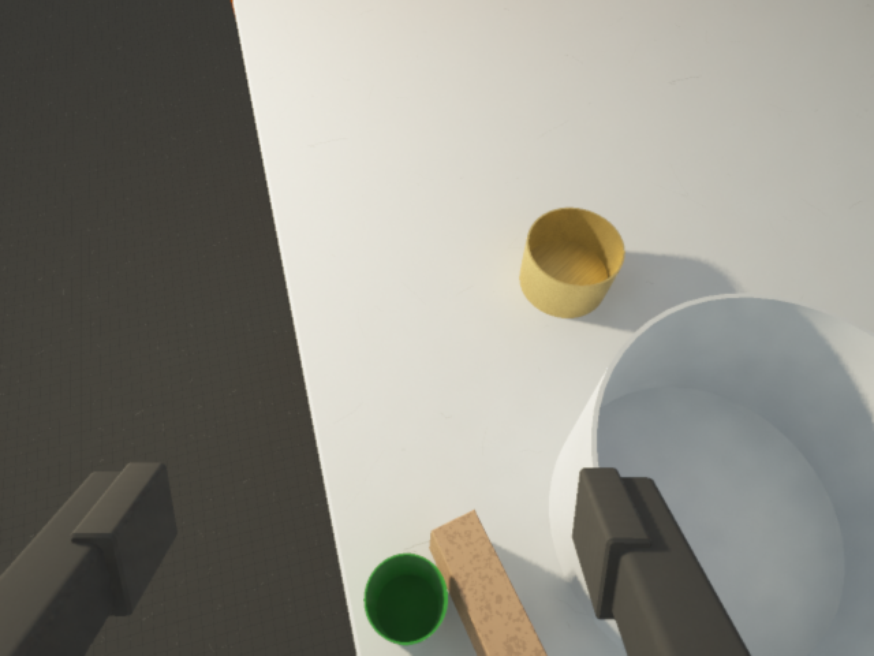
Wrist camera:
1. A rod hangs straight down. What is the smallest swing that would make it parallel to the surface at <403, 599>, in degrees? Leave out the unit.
90
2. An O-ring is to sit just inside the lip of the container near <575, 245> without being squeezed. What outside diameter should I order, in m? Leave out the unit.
0.06
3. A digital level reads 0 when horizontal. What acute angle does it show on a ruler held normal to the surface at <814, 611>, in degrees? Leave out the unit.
90
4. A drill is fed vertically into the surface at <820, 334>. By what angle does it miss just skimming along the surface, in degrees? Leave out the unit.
1
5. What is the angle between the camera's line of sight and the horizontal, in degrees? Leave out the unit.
61
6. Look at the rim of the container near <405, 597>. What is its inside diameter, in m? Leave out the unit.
0.04
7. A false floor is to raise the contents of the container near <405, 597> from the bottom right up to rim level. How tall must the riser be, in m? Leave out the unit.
0.06
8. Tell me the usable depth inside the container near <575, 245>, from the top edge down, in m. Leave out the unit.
0.04
